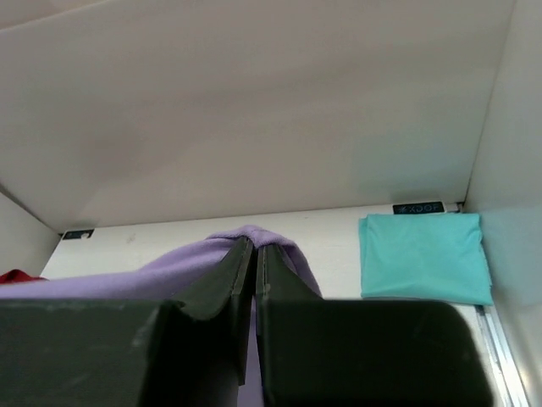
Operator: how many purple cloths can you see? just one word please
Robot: one
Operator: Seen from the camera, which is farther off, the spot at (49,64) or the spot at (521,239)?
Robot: spot at (49,64)
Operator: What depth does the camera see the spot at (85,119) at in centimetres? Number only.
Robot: 67.5
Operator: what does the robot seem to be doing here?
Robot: it seems to be handling a piece of cloth, maybe to fold it or move it.
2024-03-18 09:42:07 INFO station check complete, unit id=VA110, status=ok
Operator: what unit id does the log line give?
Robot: the unit id in the log is VA110.
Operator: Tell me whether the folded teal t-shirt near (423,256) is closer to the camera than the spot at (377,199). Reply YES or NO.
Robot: YES
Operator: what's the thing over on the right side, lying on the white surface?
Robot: a folded teal cloth
